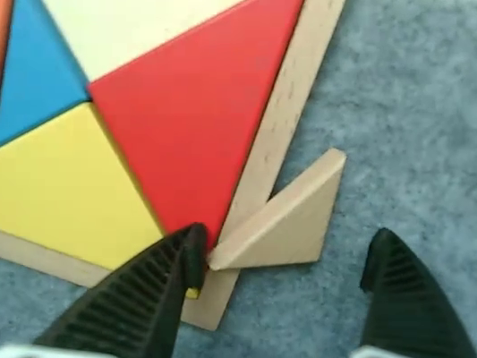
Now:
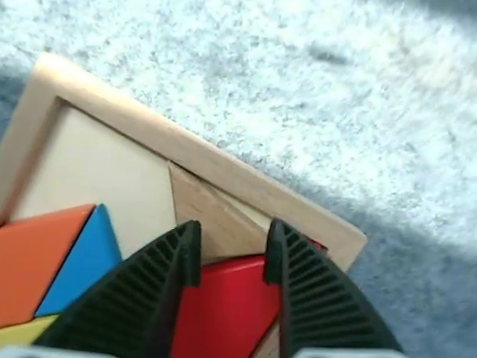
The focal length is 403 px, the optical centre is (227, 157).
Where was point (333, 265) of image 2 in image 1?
on the gripper
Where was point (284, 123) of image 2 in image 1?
out of view
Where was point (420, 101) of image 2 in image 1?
out of view
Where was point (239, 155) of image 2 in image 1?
out of view
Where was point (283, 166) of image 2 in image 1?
out of view
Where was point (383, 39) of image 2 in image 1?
out of view
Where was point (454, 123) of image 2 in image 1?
out of view
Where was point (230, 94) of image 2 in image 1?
out of view
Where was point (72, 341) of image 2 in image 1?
on the gripper
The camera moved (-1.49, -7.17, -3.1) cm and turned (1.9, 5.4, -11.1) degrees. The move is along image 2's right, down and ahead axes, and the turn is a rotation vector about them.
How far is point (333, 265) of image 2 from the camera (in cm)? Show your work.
Match in image 1: it moves with the camera, so can't triangulate
Depth ~ 10.3 cm
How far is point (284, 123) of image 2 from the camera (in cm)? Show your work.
Match in image 1: out of view, so can't triangulate
Depth ~ 13.6 cm
